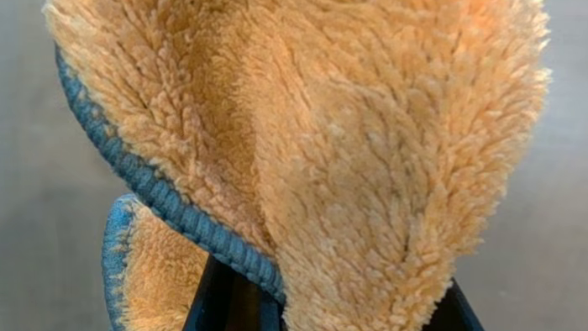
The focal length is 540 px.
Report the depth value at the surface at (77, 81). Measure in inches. ~2.8 in
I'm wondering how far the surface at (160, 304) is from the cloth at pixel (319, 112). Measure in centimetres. ~5.6 cm
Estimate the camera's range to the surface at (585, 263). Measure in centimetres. ~29.3 cm
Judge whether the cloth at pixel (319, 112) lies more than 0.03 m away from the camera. yes
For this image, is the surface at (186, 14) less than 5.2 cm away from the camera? no
